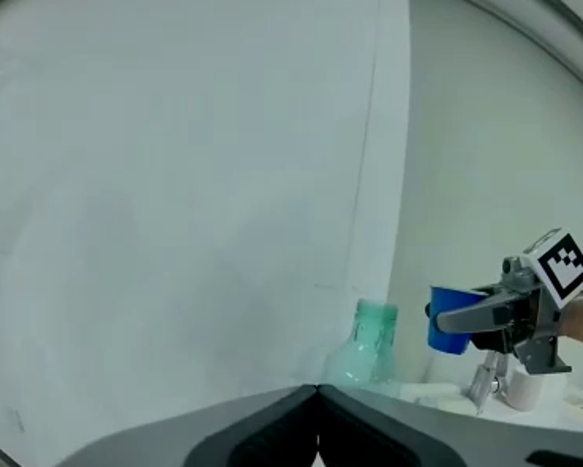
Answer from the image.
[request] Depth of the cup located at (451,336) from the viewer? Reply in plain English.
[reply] Looks like 8.4 in.
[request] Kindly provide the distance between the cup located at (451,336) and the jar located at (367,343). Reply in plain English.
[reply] About 5.0 in, straight-line.
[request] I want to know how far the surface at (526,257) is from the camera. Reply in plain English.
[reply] I'd say 7.2 in.
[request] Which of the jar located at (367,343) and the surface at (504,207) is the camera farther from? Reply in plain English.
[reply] Probably the surface at (504,207).
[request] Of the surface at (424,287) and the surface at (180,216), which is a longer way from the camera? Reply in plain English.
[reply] The surface at (424,287).
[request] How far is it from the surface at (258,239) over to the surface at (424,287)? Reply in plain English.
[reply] Around 18.3 in, point to point.
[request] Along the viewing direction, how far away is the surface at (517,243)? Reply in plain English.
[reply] Approximately 24.0 in.
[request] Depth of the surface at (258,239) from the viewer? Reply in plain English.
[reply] I'd estimate 18.5 in.
